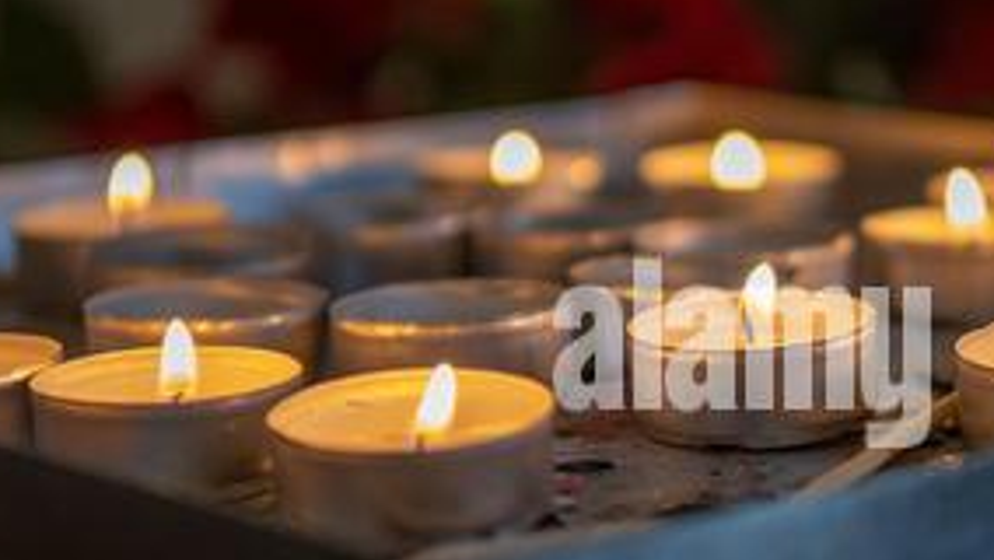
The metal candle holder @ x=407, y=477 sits 542 mm from the camera.
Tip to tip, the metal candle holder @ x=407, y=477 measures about 38 mm.
